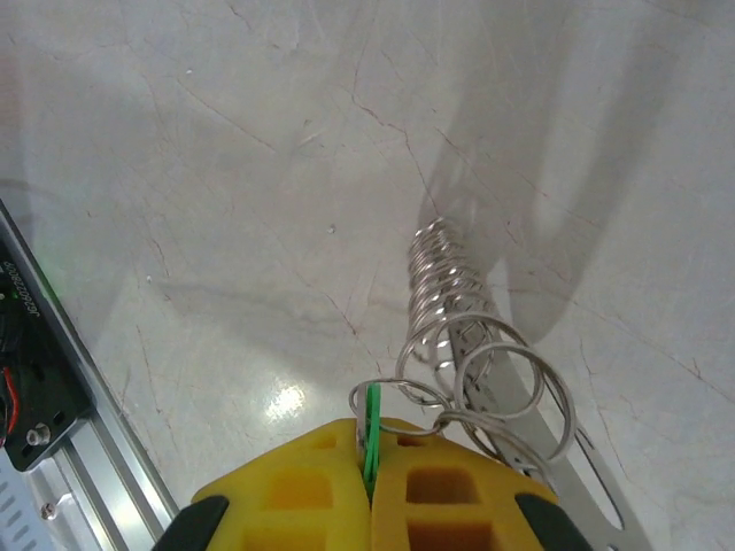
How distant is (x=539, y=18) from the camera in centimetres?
20.6

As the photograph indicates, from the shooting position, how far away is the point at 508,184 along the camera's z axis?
208 mm

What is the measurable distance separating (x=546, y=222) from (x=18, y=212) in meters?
0.344

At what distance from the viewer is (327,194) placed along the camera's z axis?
23.7 cm

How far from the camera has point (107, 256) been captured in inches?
11.24

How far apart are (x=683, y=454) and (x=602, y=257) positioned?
0.281 ft

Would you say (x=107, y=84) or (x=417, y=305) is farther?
(x=107, y=84)

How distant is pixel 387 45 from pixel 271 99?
0.070m

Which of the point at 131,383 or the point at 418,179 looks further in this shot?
the point at 131,383

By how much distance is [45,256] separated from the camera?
0.998ft

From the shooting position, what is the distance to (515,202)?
0.207 metres

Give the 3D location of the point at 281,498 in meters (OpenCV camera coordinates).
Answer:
(-0.013, 0.035, 0.071)

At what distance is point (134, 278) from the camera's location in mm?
278

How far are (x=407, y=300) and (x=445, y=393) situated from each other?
48mm

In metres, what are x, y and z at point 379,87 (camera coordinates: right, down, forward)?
(0.009, -0.097, 0.230)

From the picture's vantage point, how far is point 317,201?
239 millimetres

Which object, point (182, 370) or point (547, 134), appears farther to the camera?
point (182, 370)

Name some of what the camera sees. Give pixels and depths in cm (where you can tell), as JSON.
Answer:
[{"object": "tiny key", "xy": [372, 403], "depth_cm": 8.1}, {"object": "keyring", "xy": [497, 348]}]
